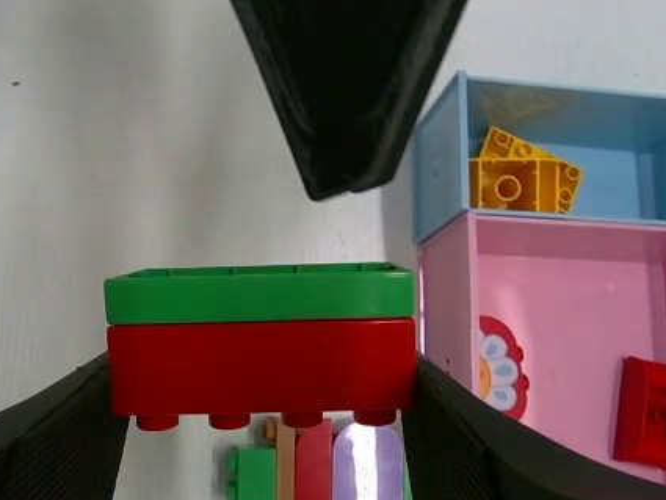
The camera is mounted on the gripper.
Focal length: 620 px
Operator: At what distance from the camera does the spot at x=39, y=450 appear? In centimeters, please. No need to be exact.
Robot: The depth is 9 cm.
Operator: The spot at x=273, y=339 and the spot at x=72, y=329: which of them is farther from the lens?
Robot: The spot at x=72, y=329 is further.
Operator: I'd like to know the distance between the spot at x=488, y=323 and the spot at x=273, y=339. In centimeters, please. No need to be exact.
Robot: That's roughly 24 cm.
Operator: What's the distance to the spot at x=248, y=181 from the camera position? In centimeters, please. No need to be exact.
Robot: Estimated at 37 cm.
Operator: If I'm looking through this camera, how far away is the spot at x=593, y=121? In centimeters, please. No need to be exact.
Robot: 38 cm or so.
